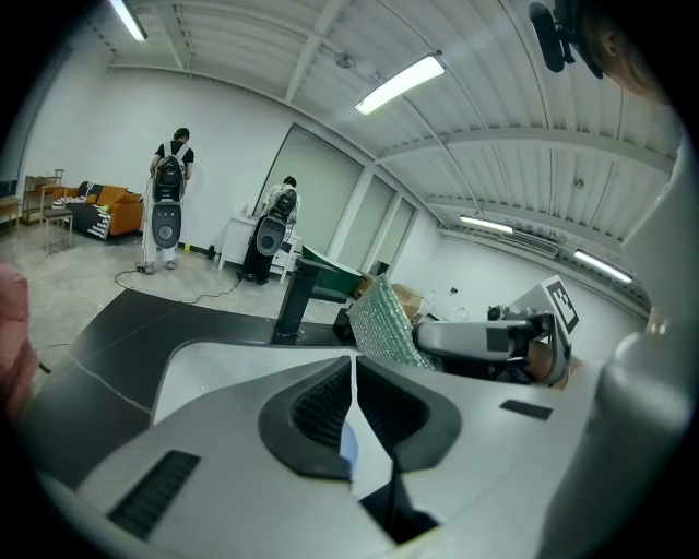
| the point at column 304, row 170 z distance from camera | 251 centimeters |
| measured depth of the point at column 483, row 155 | 154 centimeters |
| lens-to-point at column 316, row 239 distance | 309 centimeters |
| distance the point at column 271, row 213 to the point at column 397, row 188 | 284 centimeters |
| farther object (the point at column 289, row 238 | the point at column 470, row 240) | The point at column 470, row 240 |
